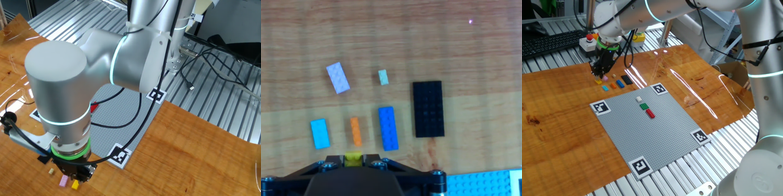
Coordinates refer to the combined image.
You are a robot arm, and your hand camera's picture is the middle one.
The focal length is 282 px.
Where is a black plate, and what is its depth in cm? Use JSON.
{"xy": [427, 108], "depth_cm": 32.2}
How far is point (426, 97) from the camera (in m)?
0.322
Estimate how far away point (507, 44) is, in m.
0.325
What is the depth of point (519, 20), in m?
0.325
